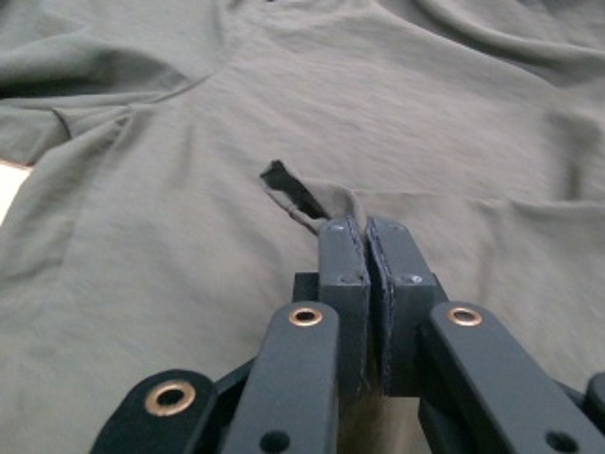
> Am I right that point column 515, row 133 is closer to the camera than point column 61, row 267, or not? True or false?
false
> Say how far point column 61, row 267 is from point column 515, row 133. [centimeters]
about 23.5 cm
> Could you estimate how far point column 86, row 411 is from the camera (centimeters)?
about 14.8 cm
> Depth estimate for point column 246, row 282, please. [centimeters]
about 17.5 cm
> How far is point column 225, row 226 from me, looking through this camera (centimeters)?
about 19.1 cm
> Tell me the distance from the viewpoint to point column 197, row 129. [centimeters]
about 22.2 cm
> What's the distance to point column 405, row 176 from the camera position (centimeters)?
about 20.6 cm
